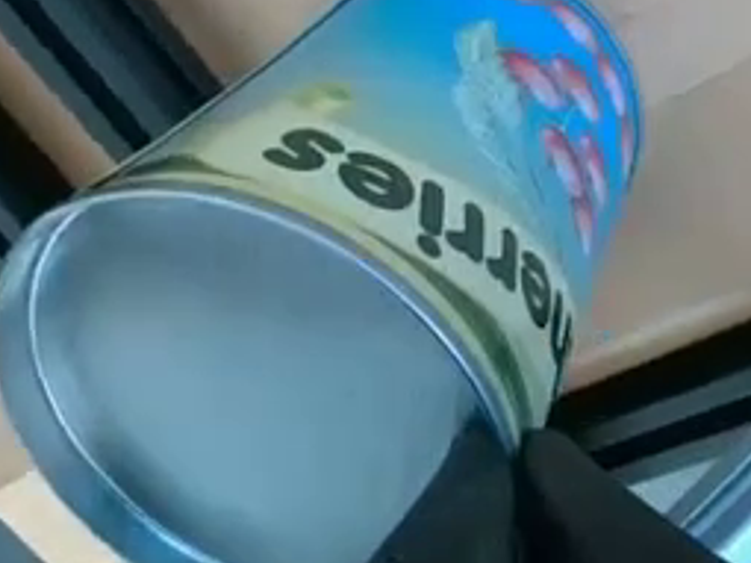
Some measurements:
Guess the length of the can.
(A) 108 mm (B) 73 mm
A

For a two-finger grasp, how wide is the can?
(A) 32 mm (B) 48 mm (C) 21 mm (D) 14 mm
B

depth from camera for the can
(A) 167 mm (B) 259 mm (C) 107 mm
C

